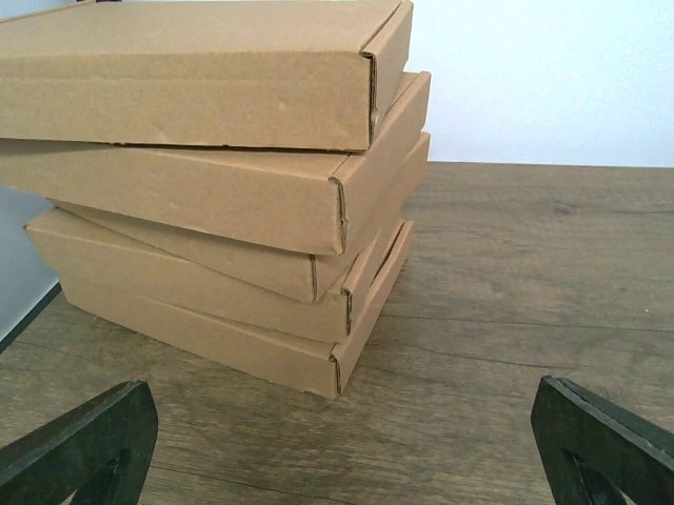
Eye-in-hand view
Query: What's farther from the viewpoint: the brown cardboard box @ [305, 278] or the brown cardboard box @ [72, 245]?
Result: the brown cardboard box @ [72, 245]
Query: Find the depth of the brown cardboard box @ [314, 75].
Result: 0.130m
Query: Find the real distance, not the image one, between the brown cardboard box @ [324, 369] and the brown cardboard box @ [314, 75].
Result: 0.135m
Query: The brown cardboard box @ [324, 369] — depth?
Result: 0.204m
